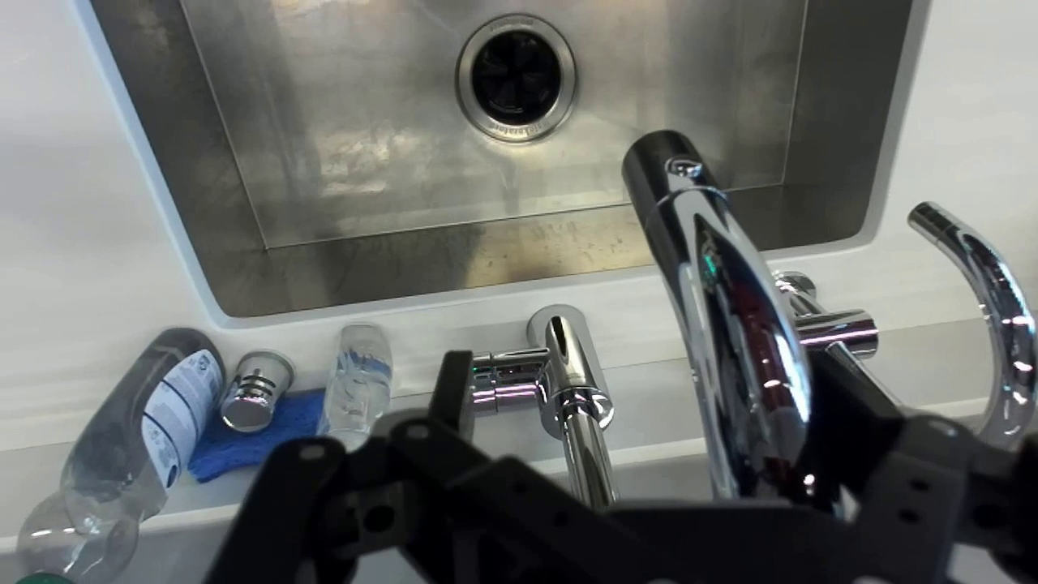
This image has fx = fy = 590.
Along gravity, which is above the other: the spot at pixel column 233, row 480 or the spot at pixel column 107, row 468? The spot at pixel column 107, row 468.
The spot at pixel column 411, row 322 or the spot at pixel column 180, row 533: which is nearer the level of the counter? The spot at pixel column 411, row 322.
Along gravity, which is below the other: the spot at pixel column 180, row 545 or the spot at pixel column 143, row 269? The spot at pixel column 143, row 269.
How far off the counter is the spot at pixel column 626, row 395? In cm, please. ~4.0 cm.
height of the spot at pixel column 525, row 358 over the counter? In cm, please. ~6.1 cm.
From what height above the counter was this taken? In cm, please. ~43.6 cm.
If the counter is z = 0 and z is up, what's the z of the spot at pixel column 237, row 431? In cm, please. ~5.5 cm.
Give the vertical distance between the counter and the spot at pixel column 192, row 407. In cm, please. ~6.6 cm.
